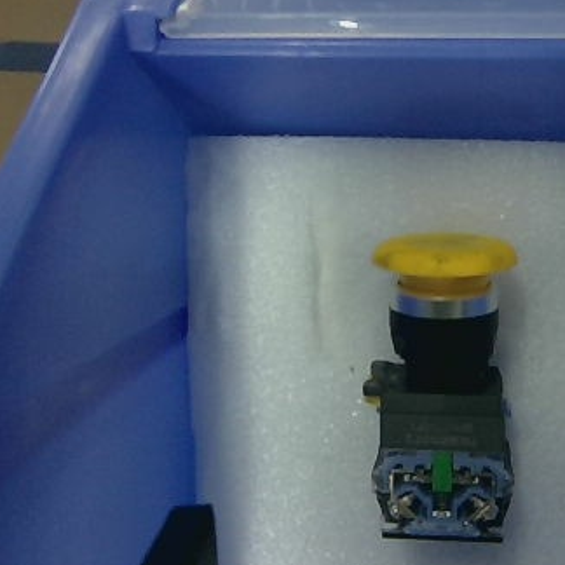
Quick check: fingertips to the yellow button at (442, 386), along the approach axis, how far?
55 mm from the fingertips.
